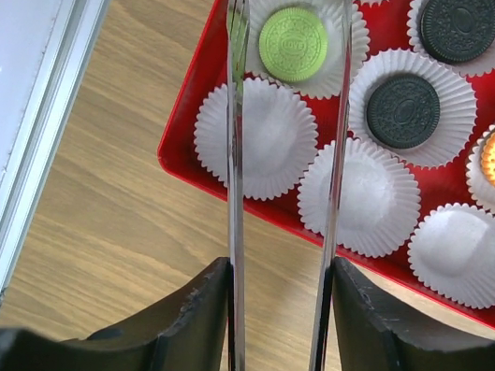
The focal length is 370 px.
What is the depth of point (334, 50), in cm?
22.3
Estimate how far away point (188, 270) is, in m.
0.281
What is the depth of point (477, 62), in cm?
21.3
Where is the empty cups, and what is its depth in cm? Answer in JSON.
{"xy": [263, 136], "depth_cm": 24.2}
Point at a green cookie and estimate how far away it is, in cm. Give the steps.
Pixel: (294, 41)
Edges: (258, 50), (327, 39)
Apparent span = sqrt((327 - 258)^2 + (50 - 39)^2) = 70 px
Actual span: about 4.2 cm
Depth = focal length * actual span / apparent span = 370 * 4.2 / 70 = 22.2 cm
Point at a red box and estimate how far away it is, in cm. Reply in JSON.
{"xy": [183, 126], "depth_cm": 21.6}
